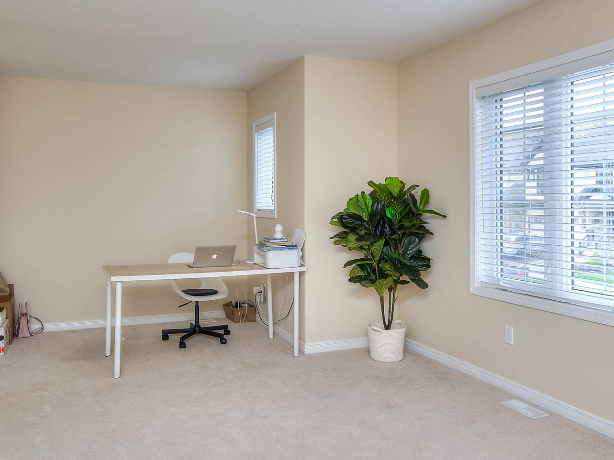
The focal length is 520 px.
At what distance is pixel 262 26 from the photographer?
3658mm

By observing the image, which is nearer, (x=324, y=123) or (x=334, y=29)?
(x=334, y=29)

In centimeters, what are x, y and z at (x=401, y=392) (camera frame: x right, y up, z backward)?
(63, -110, -356)

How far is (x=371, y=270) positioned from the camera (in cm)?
426

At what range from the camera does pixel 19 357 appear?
4174 mm

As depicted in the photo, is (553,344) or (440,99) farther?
(440,99)

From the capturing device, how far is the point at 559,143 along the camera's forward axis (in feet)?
10.7

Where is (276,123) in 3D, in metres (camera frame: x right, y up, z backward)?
(-0.30, 1.03, -5.03)

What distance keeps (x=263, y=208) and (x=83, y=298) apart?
6.88 ft

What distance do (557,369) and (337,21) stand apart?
266 cm

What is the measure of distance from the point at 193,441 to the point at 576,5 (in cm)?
328

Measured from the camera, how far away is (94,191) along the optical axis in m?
5.25

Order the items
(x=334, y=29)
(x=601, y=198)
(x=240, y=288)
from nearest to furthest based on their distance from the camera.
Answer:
1. (x=601, y=198)
2. (x=334, y=29)
3. (x=240, y=288)

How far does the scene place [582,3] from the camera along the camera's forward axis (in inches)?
122

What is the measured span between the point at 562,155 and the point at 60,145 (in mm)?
4458

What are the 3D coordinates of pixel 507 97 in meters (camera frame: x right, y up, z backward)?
(1.35, 0.90, -3.65)

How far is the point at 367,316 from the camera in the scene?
4.72 m

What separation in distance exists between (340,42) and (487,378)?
2731 mm

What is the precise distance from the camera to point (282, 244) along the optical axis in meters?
4.35

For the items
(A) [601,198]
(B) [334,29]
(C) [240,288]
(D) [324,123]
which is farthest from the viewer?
(C) [240,288]

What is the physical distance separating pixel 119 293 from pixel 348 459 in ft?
6.53

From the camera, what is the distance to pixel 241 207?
19.6 feet

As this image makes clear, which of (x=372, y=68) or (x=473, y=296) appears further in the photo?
(x=372, y=68)
